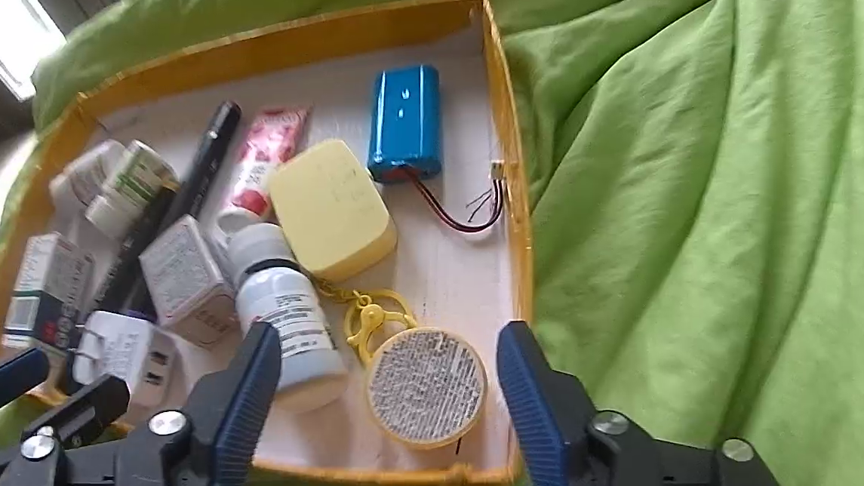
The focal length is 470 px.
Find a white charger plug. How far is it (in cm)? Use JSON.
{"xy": [132, 358], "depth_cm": 18.0}
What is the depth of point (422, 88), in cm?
22.8
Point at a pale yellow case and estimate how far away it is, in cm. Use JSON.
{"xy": [335, 219], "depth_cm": 19.8}
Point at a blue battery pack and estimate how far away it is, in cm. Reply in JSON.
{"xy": [404, 125], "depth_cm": 21.7}
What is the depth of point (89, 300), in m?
0.240
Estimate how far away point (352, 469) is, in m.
0.158
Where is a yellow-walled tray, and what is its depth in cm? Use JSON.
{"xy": [512, 129], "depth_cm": 17.3}
